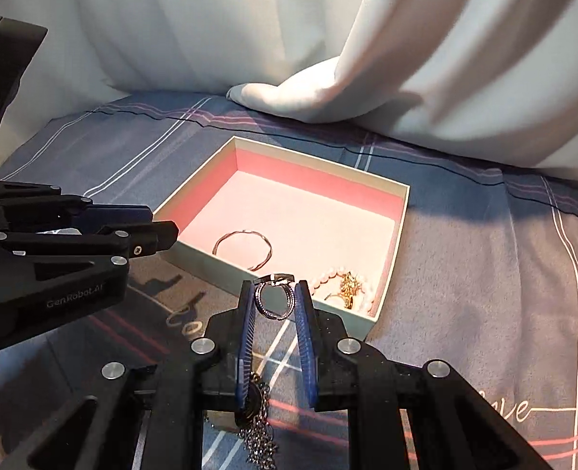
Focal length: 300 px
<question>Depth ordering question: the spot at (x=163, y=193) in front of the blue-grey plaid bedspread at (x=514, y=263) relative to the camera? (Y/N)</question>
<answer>N.</answer>
